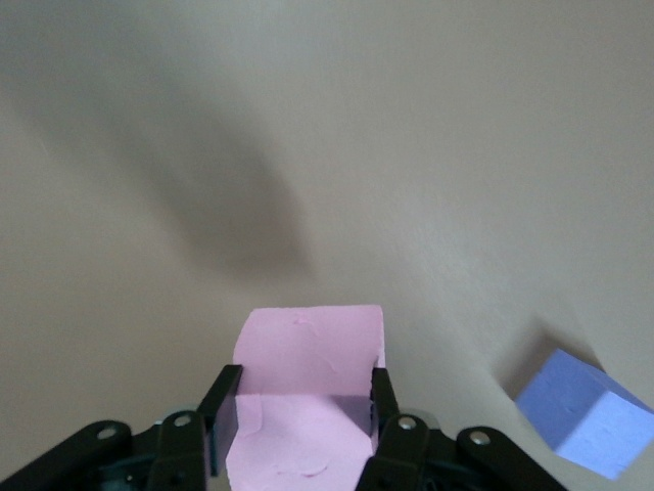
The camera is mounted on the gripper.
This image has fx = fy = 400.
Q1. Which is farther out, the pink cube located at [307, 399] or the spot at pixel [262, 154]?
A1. The spot at pixel [262, 154]

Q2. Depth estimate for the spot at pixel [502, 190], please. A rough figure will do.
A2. 29 cm

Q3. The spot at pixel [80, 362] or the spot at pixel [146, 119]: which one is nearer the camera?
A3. The spot at pixel [146, 119]

